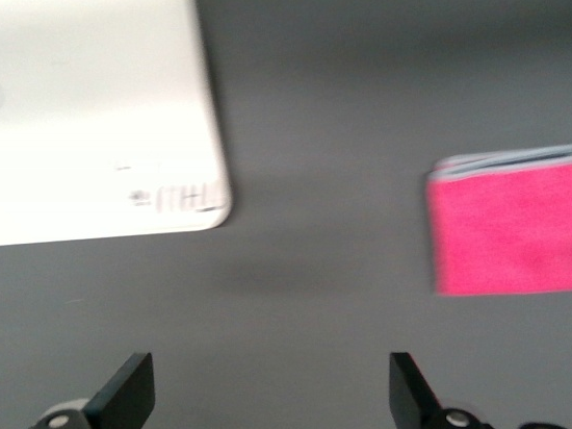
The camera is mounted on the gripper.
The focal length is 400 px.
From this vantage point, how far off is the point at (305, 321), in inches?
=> 16.7in
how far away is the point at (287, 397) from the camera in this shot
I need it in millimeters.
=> 456mm
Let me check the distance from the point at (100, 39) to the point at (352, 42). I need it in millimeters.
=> 248mm
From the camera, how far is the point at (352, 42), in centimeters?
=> 34.1cm
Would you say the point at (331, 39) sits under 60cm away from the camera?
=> yes
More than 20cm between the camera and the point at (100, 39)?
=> yes
